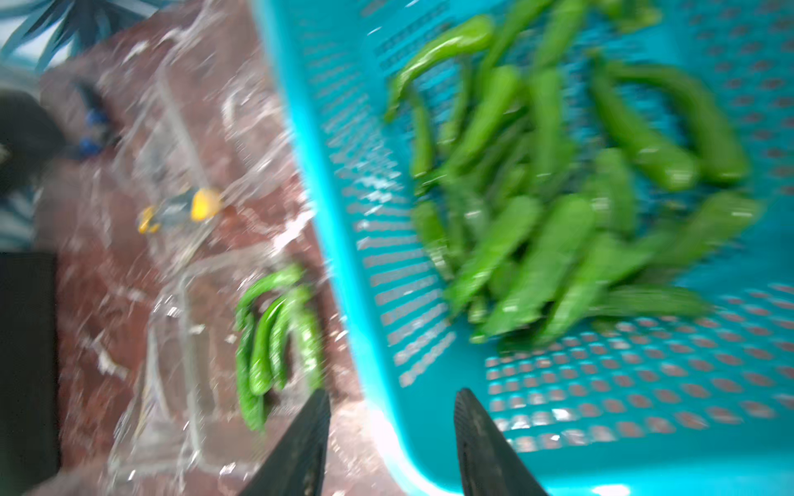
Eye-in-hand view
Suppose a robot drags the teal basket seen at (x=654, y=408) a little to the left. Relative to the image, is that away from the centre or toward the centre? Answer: Toward the centre
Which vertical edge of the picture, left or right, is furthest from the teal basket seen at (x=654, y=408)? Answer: Left
